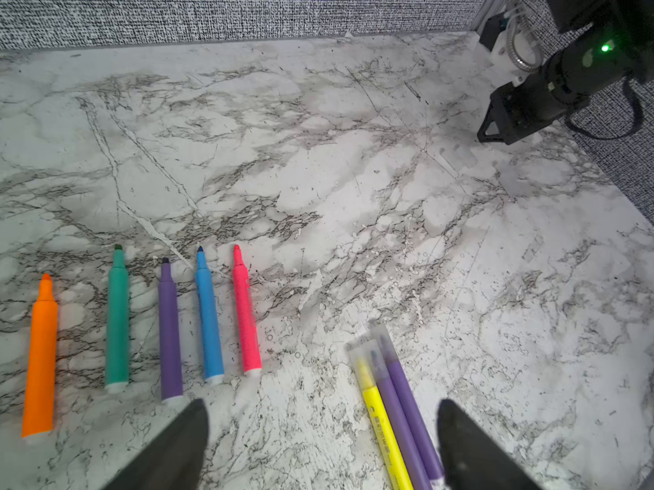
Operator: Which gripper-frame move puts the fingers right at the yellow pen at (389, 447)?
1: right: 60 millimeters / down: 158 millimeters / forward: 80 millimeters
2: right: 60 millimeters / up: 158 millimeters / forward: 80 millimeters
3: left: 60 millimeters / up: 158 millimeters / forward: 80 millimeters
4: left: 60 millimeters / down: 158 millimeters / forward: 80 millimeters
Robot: 1
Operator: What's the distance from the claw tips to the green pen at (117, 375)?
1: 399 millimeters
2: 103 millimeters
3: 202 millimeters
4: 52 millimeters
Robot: 3
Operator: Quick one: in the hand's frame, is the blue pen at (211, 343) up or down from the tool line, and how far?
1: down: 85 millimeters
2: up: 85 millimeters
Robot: 1
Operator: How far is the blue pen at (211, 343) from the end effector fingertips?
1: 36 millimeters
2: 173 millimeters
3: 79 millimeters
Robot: 2
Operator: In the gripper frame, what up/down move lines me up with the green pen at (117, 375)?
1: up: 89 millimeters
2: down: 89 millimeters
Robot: 2
